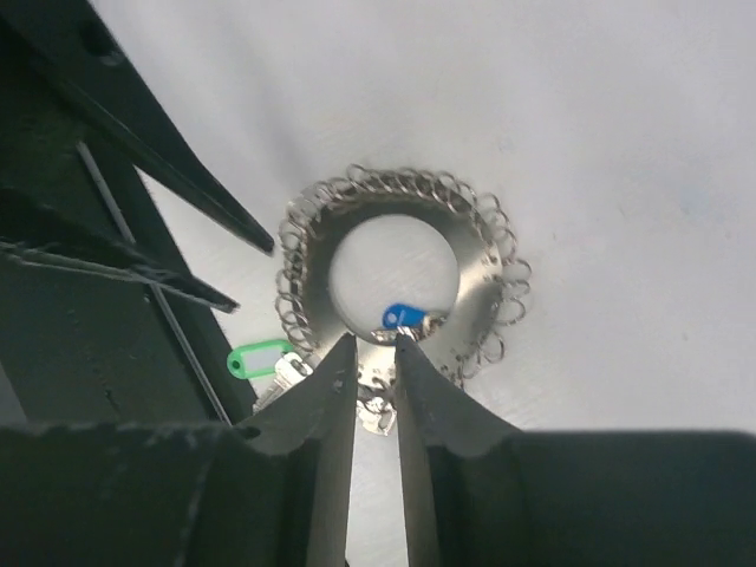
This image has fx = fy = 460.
<question>Sideways adjustment for the blue-tagged key? Report lengths in cm. Number only. Positive means right.</question>
<answer>1.5</answer>
<question>How far ahead of the fingertips, along the gripper's axis, is the blue-tagged key? Report lengths in cm. Number only.</question>
<answer>9.6</answer>
